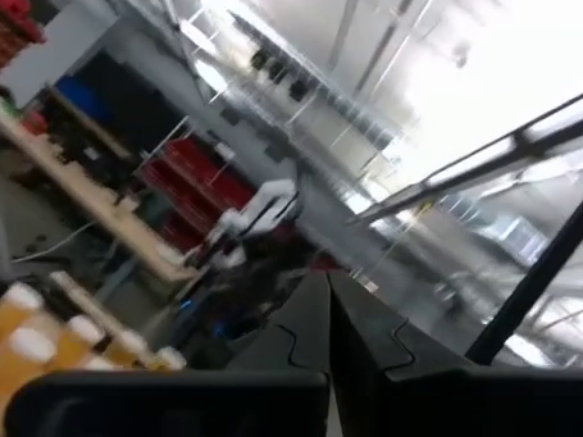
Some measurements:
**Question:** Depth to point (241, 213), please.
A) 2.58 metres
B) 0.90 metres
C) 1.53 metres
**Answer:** A)

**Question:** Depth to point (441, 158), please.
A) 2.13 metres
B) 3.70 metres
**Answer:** B)

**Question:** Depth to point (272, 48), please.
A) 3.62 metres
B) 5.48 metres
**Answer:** A)

